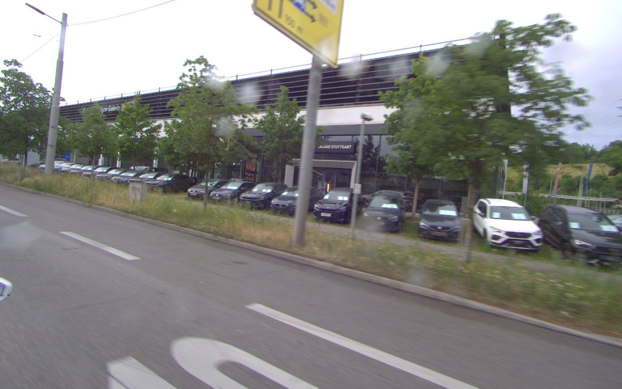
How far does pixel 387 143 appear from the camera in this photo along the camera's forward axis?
741 inches

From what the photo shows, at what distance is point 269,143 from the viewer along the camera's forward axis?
74.1 ft

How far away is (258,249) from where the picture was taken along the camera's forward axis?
28.6ft

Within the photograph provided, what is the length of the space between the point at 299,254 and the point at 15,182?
22.4 m

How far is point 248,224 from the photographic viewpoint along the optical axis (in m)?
10.7

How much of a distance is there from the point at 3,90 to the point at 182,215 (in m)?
21.3

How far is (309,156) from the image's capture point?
876 centimetres

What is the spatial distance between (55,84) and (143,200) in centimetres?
1361

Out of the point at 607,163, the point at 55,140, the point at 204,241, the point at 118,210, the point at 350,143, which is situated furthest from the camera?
the point at 350,143

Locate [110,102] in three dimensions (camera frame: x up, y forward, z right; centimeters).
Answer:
(1648, 5457, -3453)

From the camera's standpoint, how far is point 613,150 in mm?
14160

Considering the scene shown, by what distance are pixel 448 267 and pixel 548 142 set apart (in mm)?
3225

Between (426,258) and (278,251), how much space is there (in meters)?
3.90

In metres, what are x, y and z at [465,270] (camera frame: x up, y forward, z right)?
(-1.44, 7.11, 3.40)

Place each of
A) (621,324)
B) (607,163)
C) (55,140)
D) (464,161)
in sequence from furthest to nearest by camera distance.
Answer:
(55,140) → (607,163) → (464,161) → (621,324)

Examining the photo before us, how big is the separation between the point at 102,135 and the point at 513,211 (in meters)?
20.8

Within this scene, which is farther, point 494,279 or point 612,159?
point 612,159

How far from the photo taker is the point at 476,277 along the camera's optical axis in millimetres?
6808

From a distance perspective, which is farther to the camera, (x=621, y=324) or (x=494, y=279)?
(x=494, y=279)

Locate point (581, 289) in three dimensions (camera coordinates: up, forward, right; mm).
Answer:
(-1664, 6378, 5358)

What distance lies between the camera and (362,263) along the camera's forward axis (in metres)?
7.66

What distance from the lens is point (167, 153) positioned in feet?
91.7
